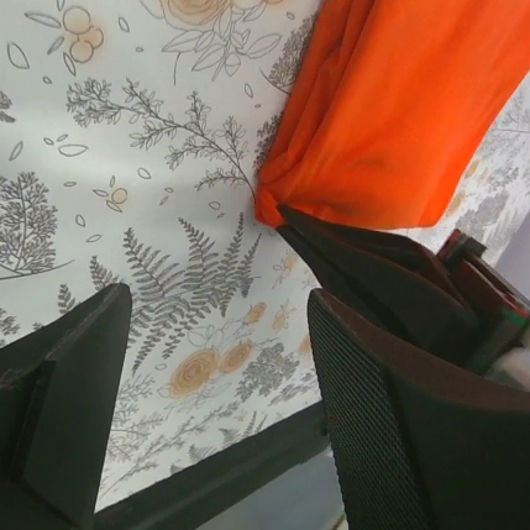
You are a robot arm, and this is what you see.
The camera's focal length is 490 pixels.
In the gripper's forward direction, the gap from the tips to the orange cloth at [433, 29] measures 16 centimetres.
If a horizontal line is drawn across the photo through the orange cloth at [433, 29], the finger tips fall below it.
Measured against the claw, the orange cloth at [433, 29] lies right.
